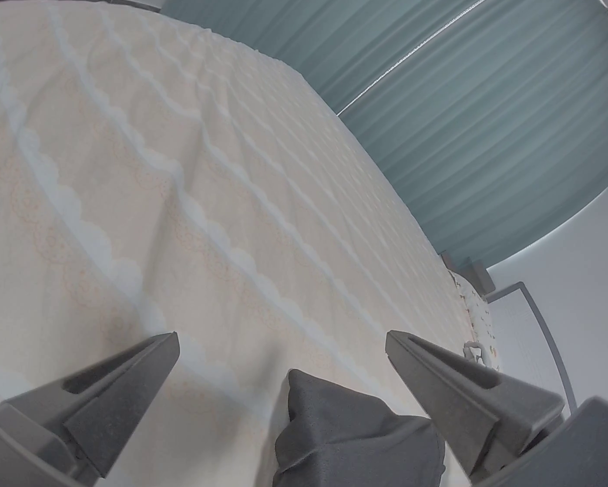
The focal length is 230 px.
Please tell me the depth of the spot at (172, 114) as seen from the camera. Around 6.8 in.
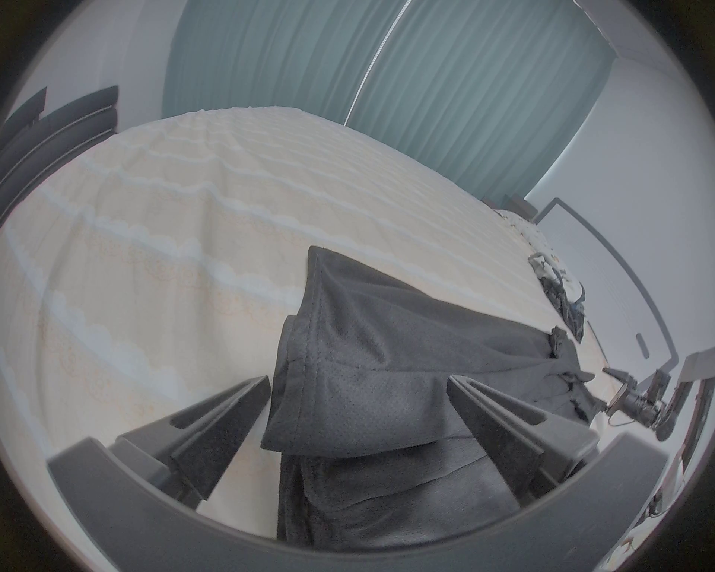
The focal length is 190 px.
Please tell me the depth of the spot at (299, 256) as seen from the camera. Around 5.8 in.
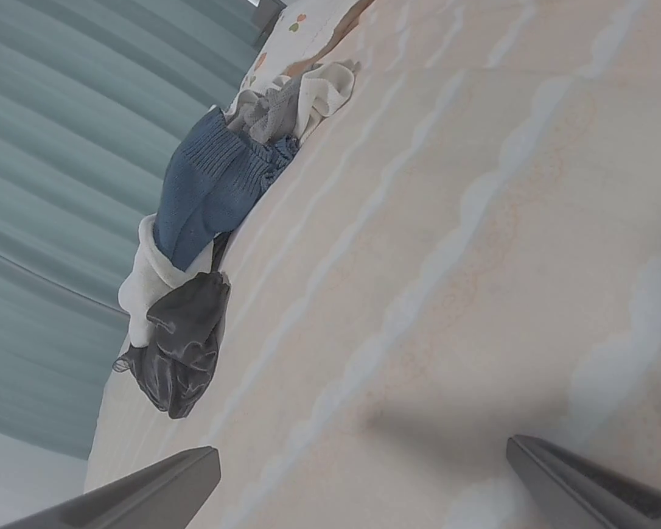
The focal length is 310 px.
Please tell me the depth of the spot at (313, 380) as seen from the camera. Around 6.2 in.
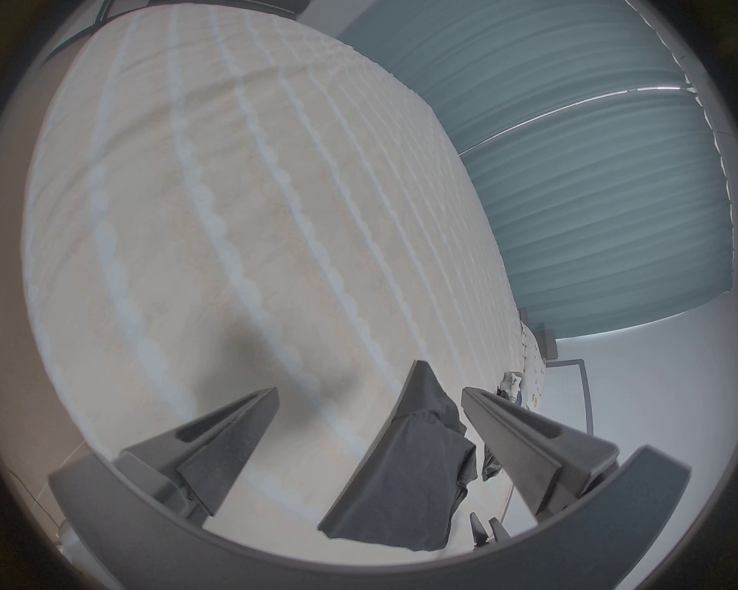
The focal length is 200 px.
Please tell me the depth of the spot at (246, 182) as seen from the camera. Around 5.5 in.
